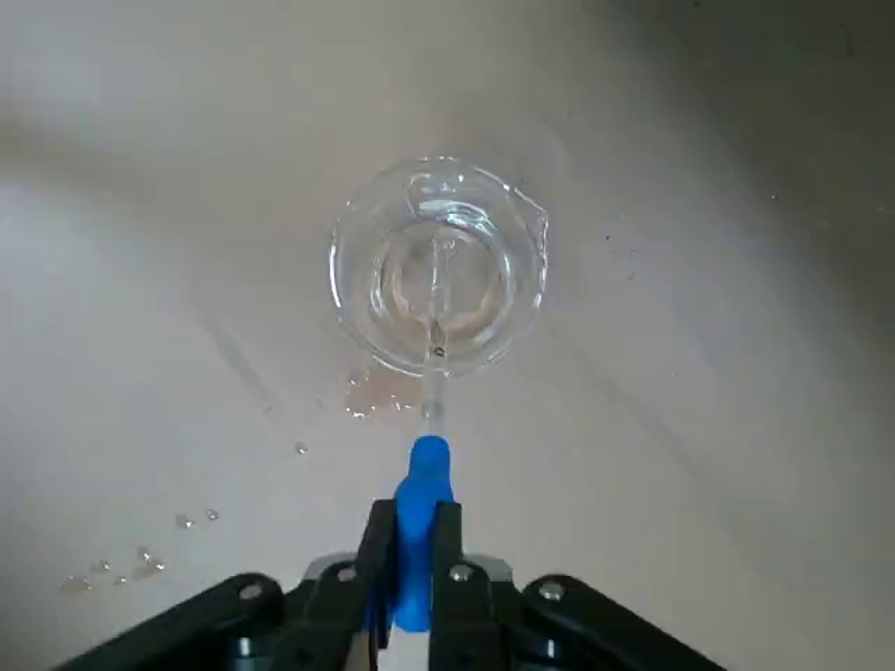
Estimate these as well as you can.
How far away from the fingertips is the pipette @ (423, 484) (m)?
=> roughly 0.013 m
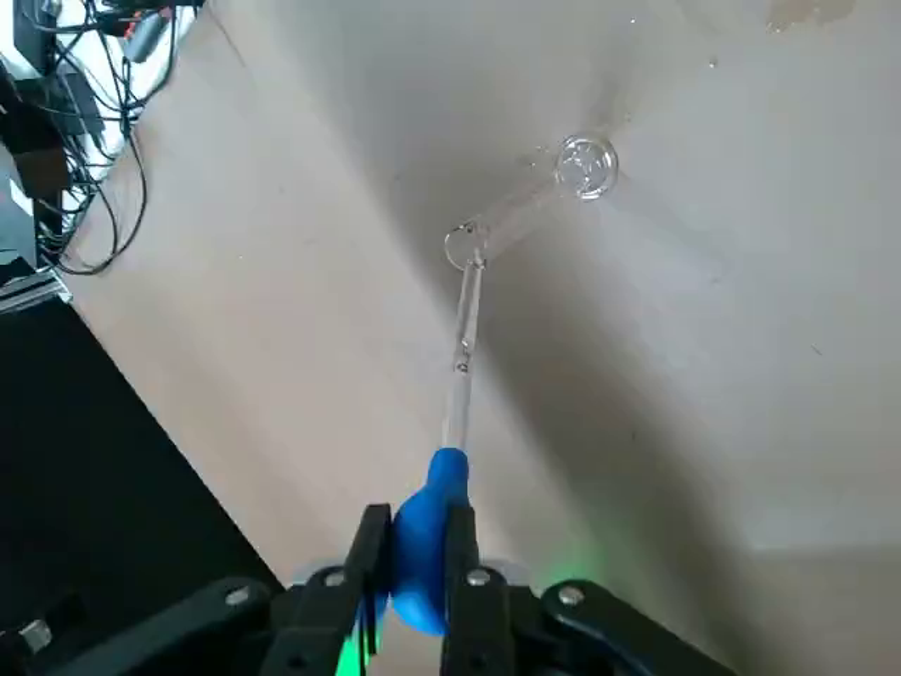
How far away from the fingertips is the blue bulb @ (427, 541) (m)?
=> roughly 0.015 m
